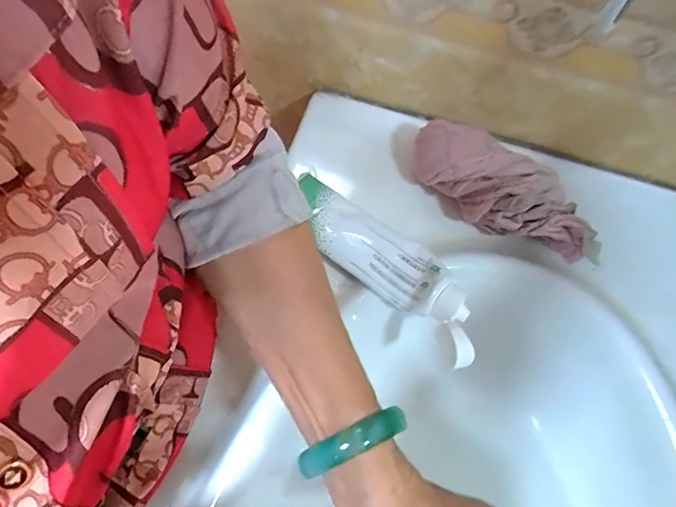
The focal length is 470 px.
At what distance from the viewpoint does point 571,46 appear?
13.63 inches

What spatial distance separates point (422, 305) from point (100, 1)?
27.7cm

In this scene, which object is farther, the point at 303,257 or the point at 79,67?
the point at 303,257

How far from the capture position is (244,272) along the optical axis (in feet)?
0.86

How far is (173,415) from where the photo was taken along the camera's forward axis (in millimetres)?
297

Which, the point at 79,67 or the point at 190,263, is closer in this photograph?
the point at 79,67

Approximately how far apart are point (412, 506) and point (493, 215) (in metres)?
0.23

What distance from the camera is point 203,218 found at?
27.0 centimetres

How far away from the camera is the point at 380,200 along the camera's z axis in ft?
1.38

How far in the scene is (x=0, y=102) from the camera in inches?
4.94

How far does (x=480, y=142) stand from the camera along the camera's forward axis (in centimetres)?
38.6

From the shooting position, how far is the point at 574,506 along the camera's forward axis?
14.84 inches

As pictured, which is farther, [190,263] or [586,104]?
[586,104]

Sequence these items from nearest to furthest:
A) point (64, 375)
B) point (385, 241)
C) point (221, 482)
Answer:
point (64, 375) < point (221, 482) < point (385, 241)

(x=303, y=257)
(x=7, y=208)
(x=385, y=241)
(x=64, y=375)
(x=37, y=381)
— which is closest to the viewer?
(x=7, y=208)

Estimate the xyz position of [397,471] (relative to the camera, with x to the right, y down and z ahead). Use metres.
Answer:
(0.031, 0.111, 0.242)

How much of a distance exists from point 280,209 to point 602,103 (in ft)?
0.93

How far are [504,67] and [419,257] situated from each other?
6.55 inches

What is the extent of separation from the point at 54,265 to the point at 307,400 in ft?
0.49

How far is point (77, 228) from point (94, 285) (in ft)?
0.08

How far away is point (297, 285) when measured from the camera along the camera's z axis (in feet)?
0.86

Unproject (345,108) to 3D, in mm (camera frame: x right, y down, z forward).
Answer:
(7, -143, 465)

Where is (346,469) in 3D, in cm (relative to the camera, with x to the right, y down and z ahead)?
(0.4, 11.2, 24.5)
